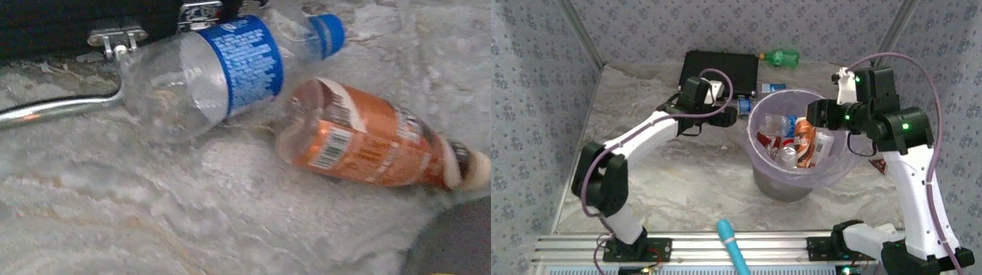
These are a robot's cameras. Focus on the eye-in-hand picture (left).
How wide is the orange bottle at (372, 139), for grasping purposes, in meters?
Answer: around 0.051 m
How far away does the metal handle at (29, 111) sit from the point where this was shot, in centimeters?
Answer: around 22.0 cm
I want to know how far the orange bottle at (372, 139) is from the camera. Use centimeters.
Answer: around 22.0 cm
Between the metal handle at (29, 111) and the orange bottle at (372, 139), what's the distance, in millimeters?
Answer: around 203 mm
